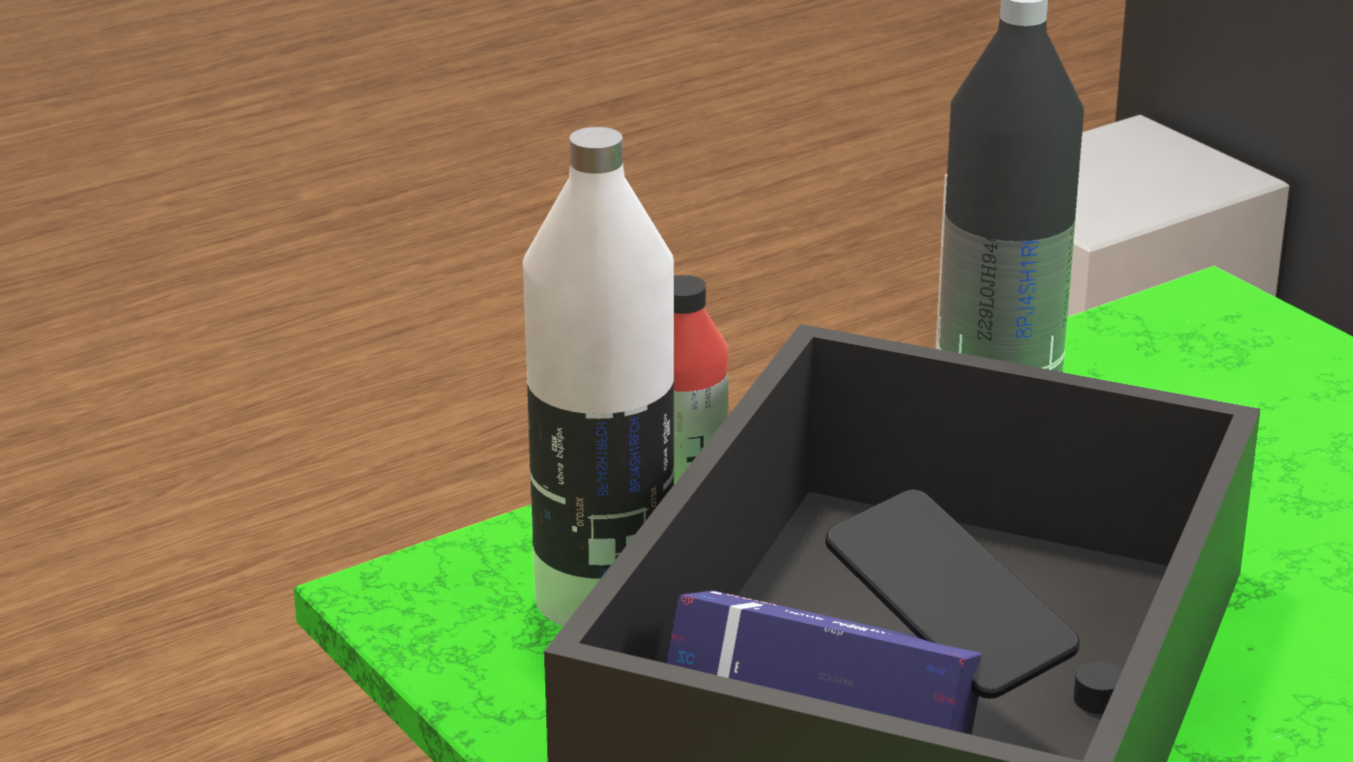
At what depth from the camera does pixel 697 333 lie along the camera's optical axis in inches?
65.13

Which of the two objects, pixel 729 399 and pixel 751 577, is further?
pixel 729 399

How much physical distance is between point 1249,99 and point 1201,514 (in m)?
1.696

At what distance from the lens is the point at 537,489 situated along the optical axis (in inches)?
61.25

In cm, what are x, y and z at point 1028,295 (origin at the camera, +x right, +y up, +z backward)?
(23.6, 5.7, -172.7)

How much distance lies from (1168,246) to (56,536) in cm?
129.5

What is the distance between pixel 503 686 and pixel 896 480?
315 millimetres

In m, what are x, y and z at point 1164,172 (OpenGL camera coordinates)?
(0.580, 0.248, -3.063)

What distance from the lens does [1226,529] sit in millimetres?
1530

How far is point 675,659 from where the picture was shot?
142.6 cm

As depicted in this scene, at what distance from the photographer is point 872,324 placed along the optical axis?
3269 mm

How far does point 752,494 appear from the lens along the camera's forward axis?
5.257ft

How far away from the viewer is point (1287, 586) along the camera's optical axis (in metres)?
1.624

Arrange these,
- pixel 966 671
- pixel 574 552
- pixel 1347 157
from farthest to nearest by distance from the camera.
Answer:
1. pixel 1347 157
2. pixel 574 552
3. pixel 966 671

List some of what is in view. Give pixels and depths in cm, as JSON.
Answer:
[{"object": "phone", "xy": [952, 591], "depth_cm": 144.9}]

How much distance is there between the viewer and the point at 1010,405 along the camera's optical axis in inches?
64.20

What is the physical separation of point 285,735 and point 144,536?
0.416 meters

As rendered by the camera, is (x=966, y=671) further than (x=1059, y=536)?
No
